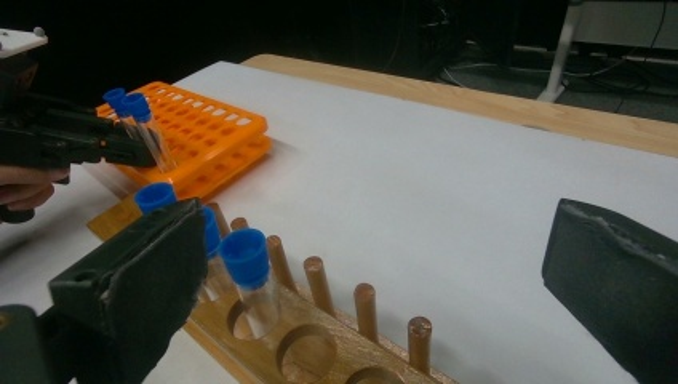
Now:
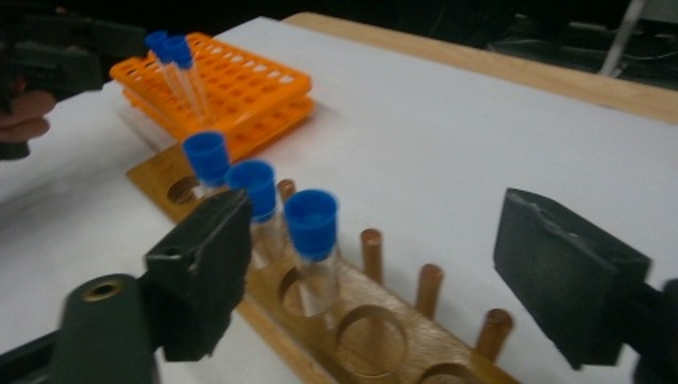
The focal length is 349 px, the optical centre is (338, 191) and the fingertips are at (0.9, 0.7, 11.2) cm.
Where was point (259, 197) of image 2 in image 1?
[207, 235]
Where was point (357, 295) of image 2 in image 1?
[296, 316]
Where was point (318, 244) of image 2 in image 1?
[252, 275]
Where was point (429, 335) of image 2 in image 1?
[356, 345]
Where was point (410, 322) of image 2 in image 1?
[340, 335]
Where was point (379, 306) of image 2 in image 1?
[315, 324]
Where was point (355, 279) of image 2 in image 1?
[294, 302]
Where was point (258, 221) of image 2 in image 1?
[205, 259]
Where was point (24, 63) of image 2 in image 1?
out of view
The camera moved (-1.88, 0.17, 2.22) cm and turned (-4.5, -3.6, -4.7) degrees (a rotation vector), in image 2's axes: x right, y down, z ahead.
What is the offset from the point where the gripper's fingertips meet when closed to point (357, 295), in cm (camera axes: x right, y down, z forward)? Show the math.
In image 1: (296, 316)
Lens distortion: small
Corrected for the turn = (296, 316) rotated by (4.5, 3.6, 4.7) degrees = (310, 282)
Shift in x = 310 - 357 = -47 px
Pixels from centre = 310 - 338 = -28 px
Depth = (focal length × move right - pixels from centre × move ahead) / shift = (349 × (-1.88) - (-28) × 2.22) / (-47) = (-656.12 - (-62.16)) / (-47) = -593.96 / (-47) = 12.6 cm
Right of the camera = (x - centre x) × depth / focal length = (357 - 338) × 12.6 / 349 = 0.7 cm
Down from the camera = (y - centre y) × depth / focal length = (295 - 191) × 12.6 / 349 = 3.8 cm
From the fingertips = (right, down, depth) - fingertips = (0.7, 3.8, 12.6) - (0.9, 0.7, 11.2) = (-0.2, 3.1, 1.4) cm
Is that point where the fingertips would close? no
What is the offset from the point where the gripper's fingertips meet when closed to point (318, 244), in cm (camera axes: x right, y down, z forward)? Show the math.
In image 1: (252, 275)
Lens distortion: small
Corrected for the turn = (252, 275) rotated by (4.5, 3.6, 4.7) degrees = (271, 239)
Shift in x = 271 - 318 = -47 px
Pixels from centre = 271 - 338 = -67 px
Depth = (focal length × move right - pixels from centre × move ahead) / shift = (349 × (-1.88) - (-67) × 2.22) / (-47) = (-656.12 - (-148.74)) / (-47) = -507.38 / (-47) = 10.8 cm
Right of the camera = (x - centre x) × depth / focal length = (318 - 338) × 10.8 / 349 = -0.6 cm
Down from the camera = (y - centre y) × depth / focal length = (244 - 191) × 10.8 / 349 = 1.6 cm
From the fingertips = (right, down, depth) - fingertips = (-0.6, 1.6, 10.8) - (0.9, 0.7, 11.2) = (-1.5, 0.9, -0.4) cm
Is that point where the fingertips would close? yes
